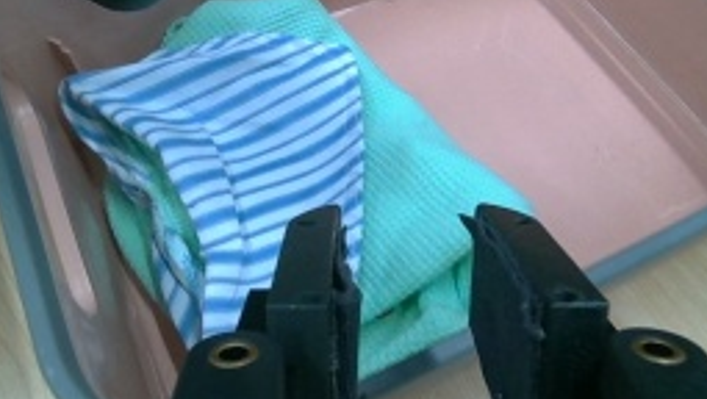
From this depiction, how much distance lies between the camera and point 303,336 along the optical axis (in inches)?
2.78

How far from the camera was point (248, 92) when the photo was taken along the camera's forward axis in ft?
0.760

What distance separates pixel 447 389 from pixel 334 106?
112mm

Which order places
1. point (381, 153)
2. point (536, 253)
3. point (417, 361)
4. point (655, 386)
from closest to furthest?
point (655, 386), point (536, 253), point (417, 361), point (381, 153)

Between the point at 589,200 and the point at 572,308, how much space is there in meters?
0.189

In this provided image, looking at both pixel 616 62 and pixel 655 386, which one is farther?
pixel 616 62

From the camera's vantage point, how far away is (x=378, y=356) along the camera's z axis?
7.15 inches

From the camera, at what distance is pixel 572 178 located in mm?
253

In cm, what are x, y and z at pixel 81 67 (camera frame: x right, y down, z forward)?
(-10.8, -5.3, 24.2)

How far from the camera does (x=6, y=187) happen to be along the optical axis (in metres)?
0.144

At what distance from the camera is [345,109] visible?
0.229 metres

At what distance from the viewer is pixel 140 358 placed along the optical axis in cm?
20.3

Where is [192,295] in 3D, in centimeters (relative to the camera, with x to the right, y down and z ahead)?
(-5.3, 3.2, 20.1)

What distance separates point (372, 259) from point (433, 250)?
0.069 feet

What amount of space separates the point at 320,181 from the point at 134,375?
0.294 feet

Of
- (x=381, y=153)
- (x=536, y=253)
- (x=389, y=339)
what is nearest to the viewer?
(x=536, y=253)

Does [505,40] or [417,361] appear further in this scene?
[505,40]

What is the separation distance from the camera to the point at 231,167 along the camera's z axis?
22.1cm

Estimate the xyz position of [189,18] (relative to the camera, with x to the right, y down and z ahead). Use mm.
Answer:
(-67, -75, 251)

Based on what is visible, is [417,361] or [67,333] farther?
[67,333]

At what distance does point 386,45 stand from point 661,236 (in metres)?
0.176

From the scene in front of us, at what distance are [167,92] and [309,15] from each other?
6.9 cm

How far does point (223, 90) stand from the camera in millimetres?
231
